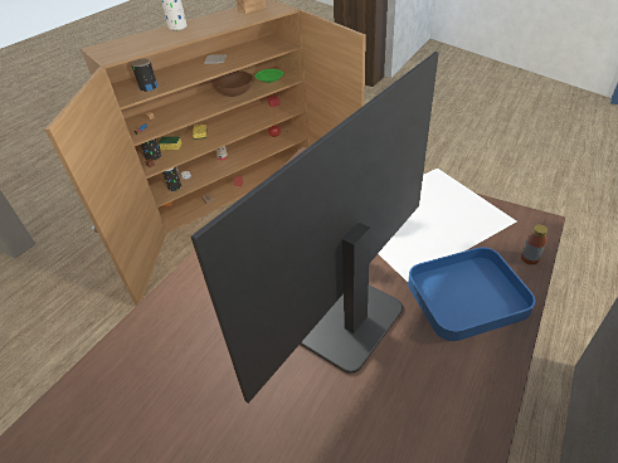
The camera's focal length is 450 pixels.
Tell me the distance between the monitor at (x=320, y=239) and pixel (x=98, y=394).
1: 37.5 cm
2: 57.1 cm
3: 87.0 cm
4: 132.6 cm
2
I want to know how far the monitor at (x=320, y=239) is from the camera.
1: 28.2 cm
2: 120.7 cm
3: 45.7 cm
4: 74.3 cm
4
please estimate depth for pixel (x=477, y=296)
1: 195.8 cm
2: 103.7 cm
2
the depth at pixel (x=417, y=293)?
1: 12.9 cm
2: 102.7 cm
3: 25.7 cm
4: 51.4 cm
2
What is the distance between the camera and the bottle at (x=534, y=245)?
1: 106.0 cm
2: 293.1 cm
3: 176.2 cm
1
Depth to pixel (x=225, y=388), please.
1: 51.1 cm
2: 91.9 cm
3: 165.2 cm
2
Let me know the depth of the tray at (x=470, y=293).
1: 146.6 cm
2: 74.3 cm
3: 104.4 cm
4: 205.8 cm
3
